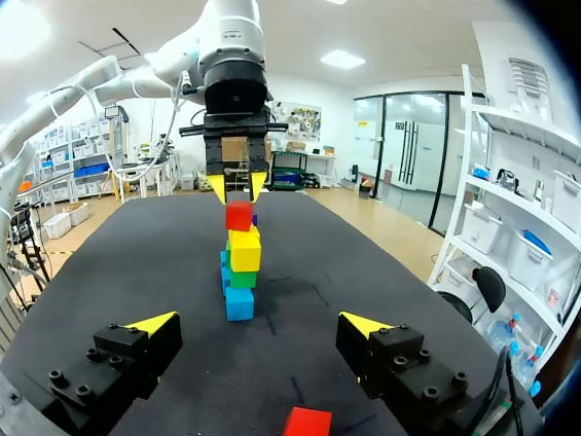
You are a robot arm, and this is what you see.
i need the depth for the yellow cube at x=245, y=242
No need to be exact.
9 inches
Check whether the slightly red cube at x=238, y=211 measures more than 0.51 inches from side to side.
yes
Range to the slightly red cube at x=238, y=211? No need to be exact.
10 inches
